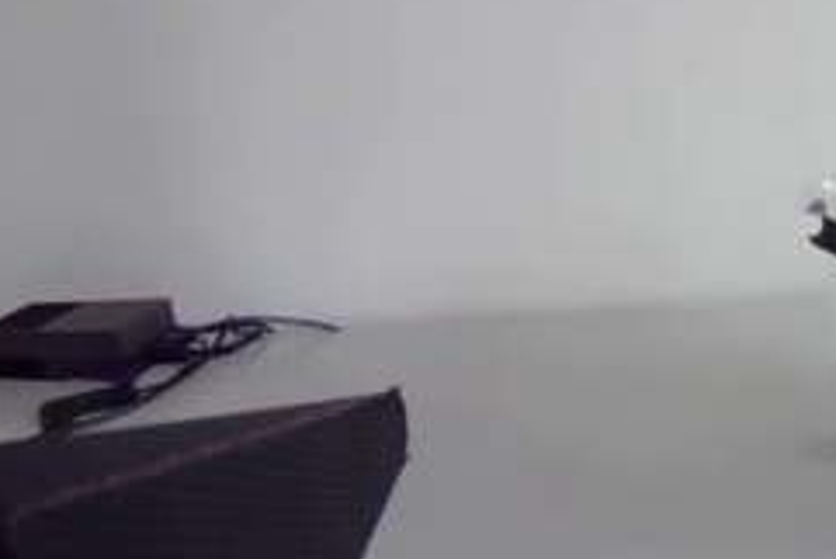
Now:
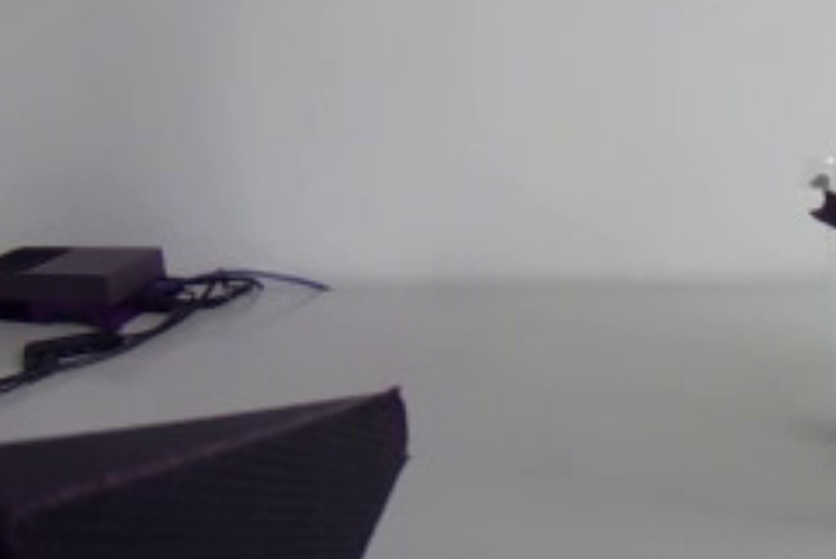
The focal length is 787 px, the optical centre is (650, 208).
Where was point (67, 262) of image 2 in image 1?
[77, 317]
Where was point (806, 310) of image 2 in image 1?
[813, 325]
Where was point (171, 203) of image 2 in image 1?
[176, 253]
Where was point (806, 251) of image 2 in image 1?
[808, 268]
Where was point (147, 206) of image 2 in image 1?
[152, 258]
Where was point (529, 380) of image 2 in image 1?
[542, 413]
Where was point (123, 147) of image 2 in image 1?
[125, 199]
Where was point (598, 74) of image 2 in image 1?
[592, 102]
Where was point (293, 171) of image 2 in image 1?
[296, 215]
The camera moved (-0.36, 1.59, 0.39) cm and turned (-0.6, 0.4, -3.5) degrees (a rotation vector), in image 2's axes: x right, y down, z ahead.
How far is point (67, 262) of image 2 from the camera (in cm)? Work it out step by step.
Same point in image 1: (77, 317)
Lens distortion: too large to triangulate
Depth by eye: about 69.9 cm
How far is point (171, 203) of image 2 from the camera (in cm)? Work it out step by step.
Same point in image 1: (176, 253)
Lens distortion: too large to triangulate
Depth by eye: about 81.0 cm
